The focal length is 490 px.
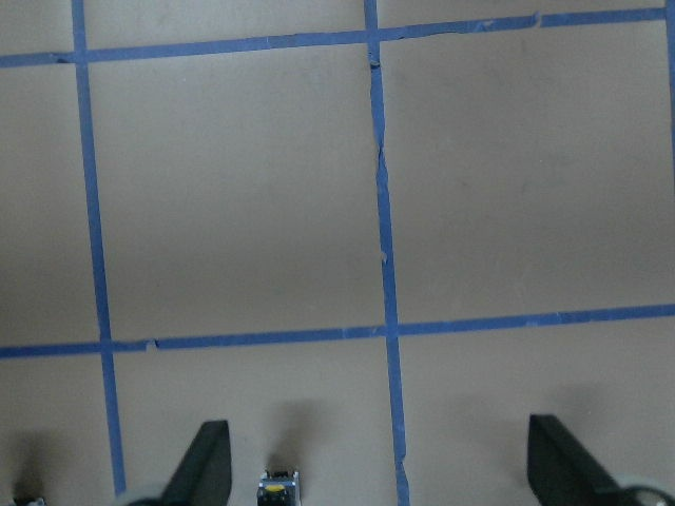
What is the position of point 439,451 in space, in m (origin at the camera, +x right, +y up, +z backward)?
(0.083, -0.166, -0.409)

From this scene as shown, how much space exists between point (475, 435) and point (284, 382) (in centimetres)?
16.5

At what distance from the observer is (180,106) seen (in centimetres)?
40.5

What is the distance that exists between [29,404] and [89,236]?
6.09 inches

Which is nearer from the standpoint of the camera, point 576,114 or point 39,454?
point 576,114

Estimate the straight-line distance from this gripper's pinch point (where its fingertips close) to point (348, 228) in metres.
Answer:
0.256

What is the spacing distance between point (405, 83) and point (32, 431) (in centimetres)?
43.2

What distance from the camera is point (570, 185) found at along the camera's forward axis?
0.397m

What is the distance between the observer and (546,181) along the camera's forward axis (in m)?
0.398

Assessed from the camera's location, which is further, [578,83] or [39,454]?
[39,454]

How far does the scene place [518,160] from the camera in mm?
398

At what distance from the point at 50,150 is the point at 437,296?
345mm

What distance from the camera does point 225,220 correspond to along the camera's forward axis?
40.7 cm

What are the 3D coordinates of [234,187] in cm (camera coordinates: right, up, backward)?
(-8.7, 5.5, -40.6)

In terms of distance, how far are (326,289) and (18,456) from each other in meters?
0.305

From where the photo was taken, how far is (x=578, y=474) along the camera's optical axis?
11.4cm

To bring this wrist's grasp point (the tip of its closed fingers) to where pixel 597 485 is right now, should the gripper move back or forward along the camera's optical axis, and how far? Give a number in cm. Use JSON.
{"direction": "back", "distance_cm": 5.1}

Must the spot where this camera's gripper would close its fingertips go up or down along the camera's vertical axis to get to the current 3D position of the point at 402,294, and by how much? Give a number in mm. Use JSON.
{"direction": "up", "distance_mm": 23}

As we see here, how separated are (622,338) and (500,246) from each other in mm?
126

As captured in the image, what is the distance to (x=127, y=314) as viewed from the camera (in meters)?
0.413

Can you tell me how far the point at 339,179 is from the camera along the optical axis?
403 mm

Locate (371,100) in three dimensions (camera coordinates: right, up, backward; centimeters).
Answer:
(2.6, 12.4, -39.9)

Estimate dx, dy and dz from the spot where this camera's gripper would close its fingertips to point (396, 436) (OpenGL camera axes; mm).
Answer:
(35, -96, -250)

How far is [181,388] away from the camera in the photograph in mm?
414
